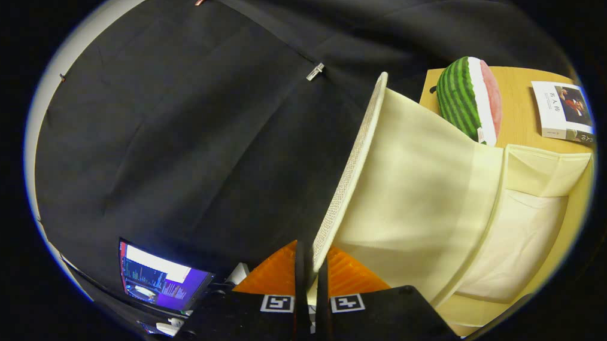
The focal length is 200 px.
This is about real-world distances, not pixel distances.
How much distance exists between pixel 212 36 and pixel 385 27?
674 mm

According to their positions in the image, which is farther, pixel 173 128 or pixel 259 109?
pixel 259 109

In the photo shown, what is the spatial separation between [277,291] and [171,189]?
2.276 ft

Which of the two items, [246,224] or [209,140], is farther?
[246,224]

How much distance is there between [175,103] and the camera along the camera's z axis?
1.822 ft

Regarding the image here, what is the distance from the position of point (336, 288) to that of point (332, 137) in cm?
80.9

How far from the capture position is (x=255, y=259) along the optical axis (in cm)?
77.1

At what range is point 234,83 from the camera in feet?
2.095

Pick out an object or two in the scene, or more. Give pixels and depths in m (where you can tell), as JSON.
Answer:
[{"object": "book", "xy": [563, 109]}, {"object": "pale cloth storage box", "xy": [522, 228]}, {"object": "wooden counter", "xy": [522, 102]}, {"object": "watermelon-slice cushion", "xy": [466, 97], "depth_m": 0.275}]

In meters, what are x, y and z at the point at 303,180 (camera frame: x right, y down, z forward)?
(0.001, 0.051, 0.821)

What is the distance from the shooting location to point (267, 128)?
2.395ft

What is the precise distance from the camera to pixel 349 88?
0.825m

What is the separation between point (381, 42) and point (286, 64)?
1.334 feet

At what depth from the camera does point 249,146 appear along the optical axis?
710mm

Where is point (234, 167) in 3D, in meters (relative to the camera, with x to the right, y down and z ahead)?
(-0.254, -0.012, 0.696)

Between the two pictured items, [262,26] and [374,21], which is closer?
[374,21]

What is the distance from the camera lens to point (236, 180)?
706mm

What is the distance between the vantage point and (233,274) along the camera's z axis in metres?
0.694
